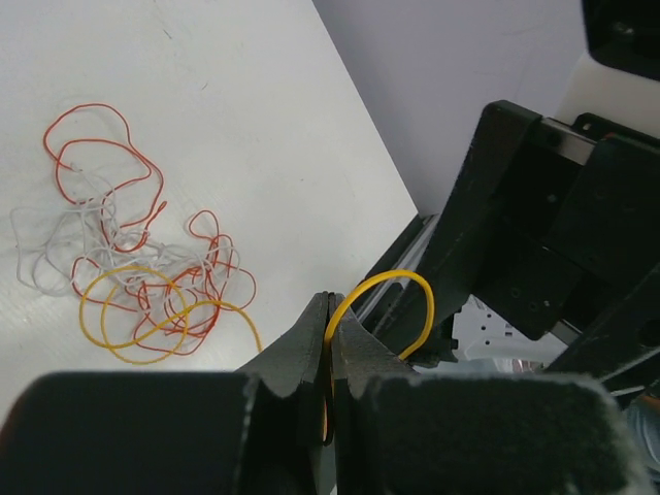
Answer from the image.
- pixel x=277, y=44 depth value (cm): 59.2
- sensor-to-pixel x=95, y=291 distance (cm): 37.7
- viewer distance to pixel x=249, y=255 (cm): 50.2
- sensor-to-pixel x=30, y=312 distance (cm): 34.1
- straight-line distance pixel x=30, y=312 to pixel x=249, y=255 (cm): 22.8
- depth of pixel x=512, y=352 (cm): 47.4
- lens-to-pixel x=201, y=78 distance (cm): 49.3
